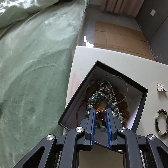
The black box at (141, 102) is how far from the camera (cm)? about 13.5 centimetres
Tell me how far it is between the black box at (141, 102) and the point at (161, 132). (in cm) about 12.7 centimetres
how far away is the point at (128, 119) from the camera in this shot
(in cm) about 14.6 centimetres
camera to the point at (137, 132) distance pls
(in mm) about 159 millimetres
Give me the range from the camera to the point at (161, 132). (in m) about 0.155 metres
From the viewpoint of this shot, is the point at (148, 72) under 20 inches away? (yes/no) yes
